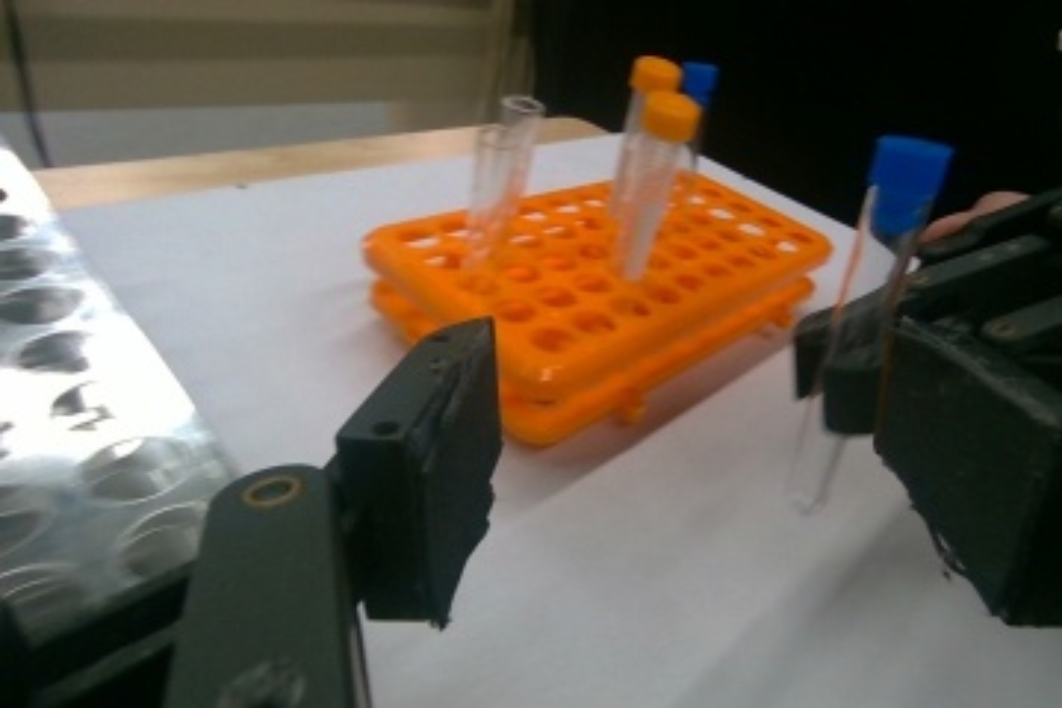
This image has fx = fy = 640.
<question>Quick one: depth of the orange rack at x=600, y=331?</question>
<answer>Roughly 26 cm.</answer>
<question>Tell me the distance between the orange cap at x=671, y=110 and the orange rack at x=600, y=331.</question>
<answer>I get 9 cm.</answer>
<question>Across, is the blue cap at x=910, y=157 bigger than 4 cm?</question>
<answer>No</answer>
